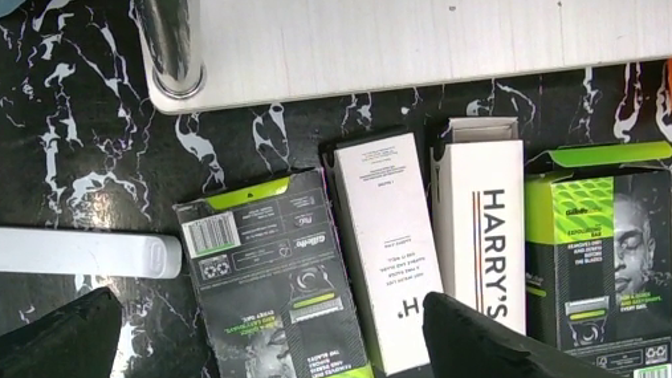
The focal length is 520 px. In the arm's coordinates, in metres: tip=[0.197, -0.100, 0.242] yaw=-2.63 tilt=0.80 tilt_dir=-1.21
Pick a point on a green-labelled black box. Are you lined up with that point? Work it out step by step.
Green-labelled black box: pixel (595, 198)
Going straight down, the gripper lands at: (232, 243)
Offset right in the picture ≈ 0.254 m
Offset up in the picture ≈ 0.032 m
Picture right, in the arm's axes = (cos(yaw), sin(yaw)) = (cos(-2.63), sin(-2.63)) = (-0.872, -0.490)
Picture up, in the arm's axes = (-sin(yaw), cos(yaw)) = (0.490, -0.872)
Move = offset right × picture right + offset up × picture up = 0.254 × (-0.872, -0.490) + 0.032 × (0.490, -0.872) = (-0.206, -0.152) m
Target = tip + move = (0.197, -0.100) + (-0.206, -0.152) = (-0.009, -0.252) m
Length of the move = √((-0.206)² + (-0.152)²) = 0.256 m
Lined up (within 0.02 m)? 0.256 ≥ 0.02, so no
